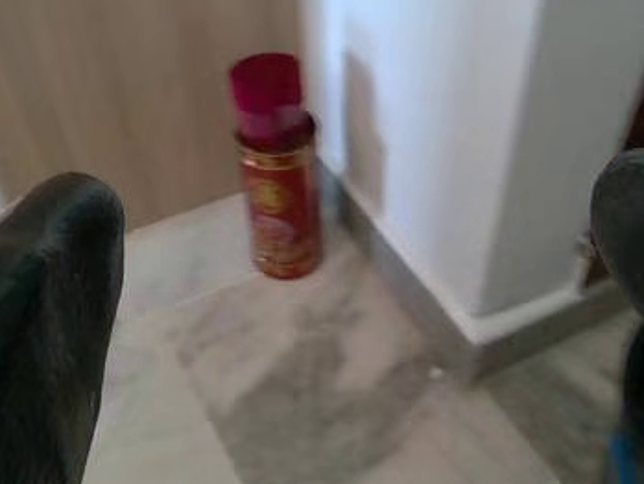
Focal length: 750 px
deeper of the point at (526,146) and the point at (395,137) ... the point at (395,137)
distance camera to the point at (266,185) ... 94 centimeters
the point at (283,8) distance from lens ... 101 centimeters
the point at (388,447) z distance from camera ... 89 centimeters
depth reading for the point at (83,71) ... 94 centimeters
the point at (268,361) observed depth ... 97 centimeters
